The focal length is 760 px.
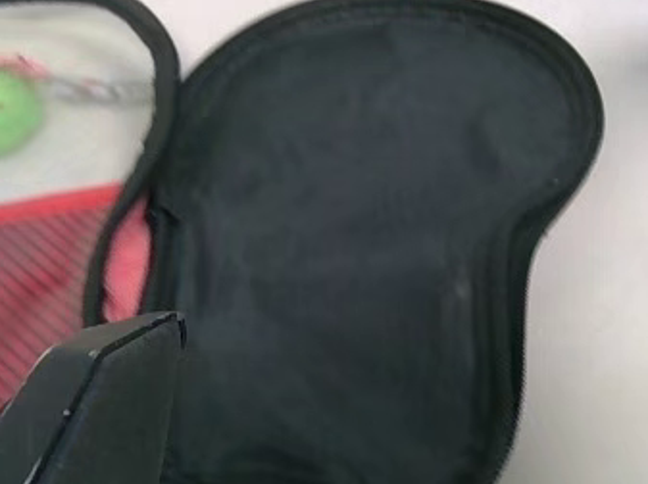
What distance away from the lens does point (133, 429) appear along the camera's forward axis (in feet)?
0.27

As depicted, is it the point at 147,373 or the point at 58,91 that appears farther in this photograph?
the point at 58,91

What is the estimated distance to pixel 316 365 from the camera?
0.22 meters

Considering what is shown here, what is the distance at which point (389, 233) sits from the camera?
257mm

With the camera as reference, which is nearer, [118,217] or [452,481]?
[452,481]

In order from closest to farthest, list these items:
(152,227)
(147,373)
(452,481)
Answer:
(147,373), (452,481), (152,227)

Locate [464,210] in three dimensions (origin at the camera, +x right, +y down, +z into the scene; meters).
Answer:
(0.049, -0.011, 0.261)

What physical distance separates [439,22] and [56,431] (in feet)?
1.01

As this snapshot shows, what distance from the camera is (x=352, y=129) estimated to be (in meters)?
0.30

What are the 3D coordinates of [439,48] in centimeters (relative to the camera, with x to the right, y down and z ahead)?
(5.1, -8.4, 33.2)

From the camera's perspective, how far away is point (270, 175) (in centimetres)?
28.3

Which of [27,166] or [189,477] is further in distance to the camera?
[27,166]

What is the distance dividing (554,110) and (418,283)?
0.11 meters

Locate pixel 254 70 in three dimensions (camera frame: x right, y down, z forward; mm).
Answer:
(-29, -74, 333)

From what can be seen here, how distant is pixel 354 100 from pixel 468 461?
0.543 feet

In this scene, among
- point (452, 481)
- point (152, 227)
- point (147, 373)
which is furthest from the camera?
point (152, 227)

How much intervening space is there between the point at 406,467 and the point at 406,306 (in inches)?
2.11

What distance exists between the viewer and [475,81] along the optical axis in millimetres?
313

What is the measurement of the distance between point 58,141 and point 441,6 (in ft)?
0.58

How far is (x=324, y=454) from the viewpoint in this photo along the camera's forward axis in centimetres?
20.1

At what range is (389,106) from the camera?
1.011 feet

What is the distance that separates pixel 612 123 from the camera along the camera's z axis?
1.006ft

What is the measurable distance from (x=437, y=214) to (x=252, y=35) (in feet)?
0.47
